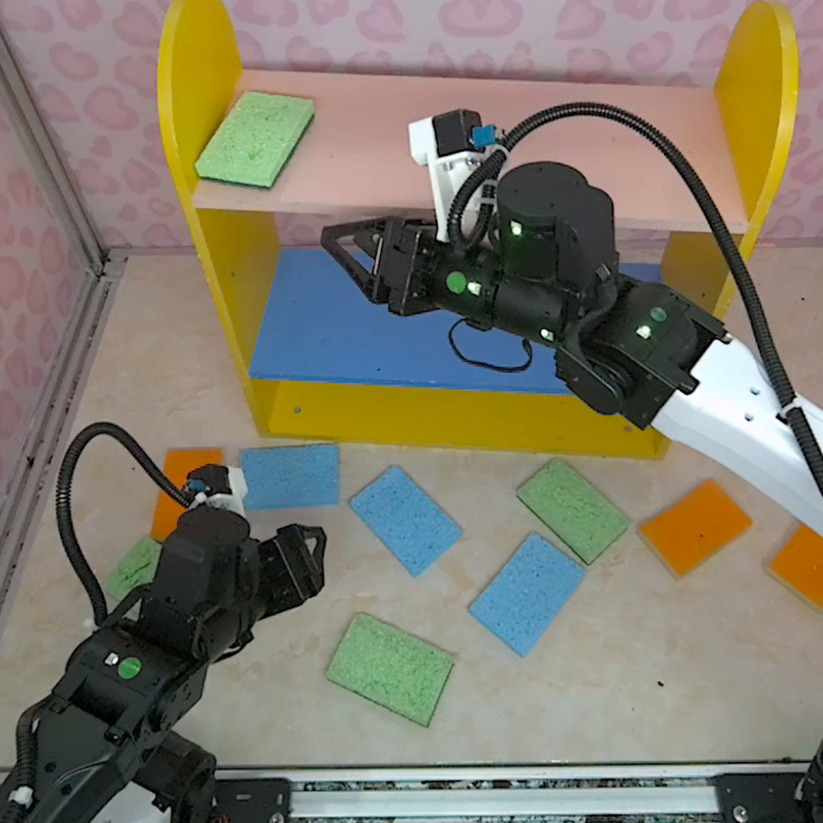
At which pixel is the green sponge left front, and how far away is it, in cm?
(257, 140), 72.7 cm
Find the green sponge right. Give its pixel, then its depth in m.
(556, 492), 0.948 m
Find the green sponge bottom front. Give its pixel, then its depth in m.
(372, 660), 0.830 m
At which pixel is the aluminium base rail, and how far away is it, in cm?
(253, 814), 75.1 cm
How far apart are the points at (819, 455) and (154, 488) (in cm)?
52.8
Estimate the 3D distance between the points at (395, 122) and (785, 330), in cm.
78.2
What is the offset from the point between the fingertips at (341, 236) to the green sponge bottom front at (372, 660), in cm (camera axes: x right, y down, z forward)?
1.0, 42.1, 19.2
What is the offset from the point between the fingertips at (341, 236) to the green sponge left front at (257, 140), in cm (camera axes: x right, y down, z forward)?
-8.6, -9.7, 9.0
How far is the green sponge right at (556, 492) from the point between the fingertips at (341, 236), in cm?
46.8
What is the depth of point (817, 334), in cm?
113.5
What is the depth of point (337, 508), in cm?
96.4
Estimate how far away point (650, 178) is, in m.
0.573
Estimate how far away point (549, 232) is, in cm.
47.6
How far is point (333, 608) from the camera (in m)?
0.882
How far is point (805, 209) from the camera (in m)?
1.219
